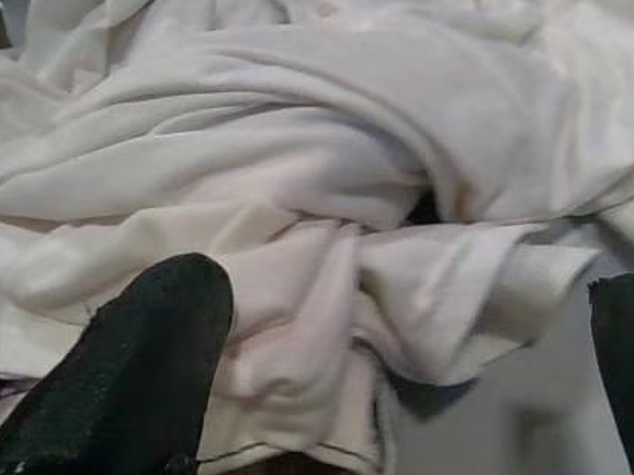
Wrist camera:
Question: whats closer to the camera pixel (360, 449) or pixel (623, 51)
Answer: pixel (360, 449)

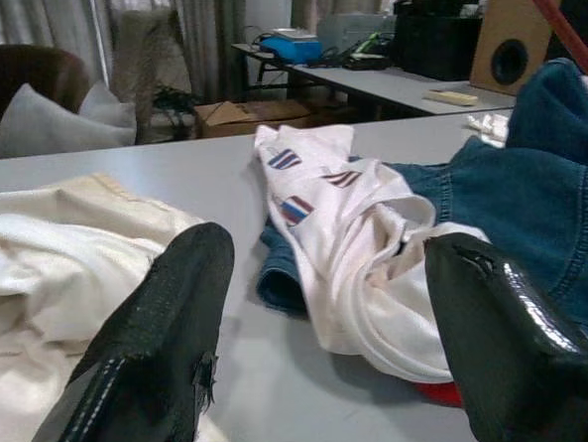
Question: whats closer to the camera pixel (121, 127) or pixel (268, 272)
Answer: pixel (268, 272)

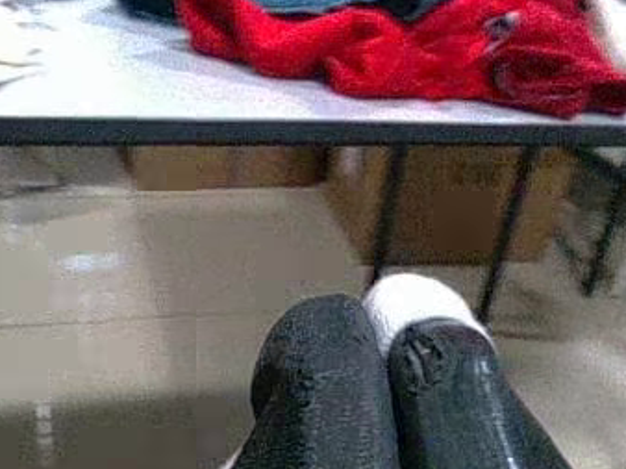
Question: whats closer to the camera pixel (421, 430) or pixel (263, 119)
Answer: pixel (421, 430)

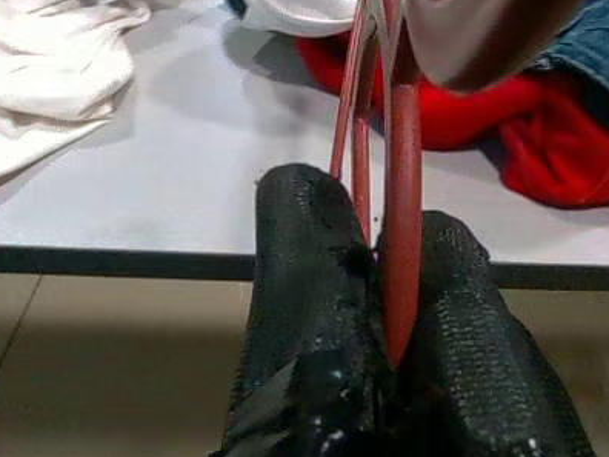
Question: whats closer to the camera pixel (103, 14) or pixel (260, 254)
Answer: pixel (260, 254)

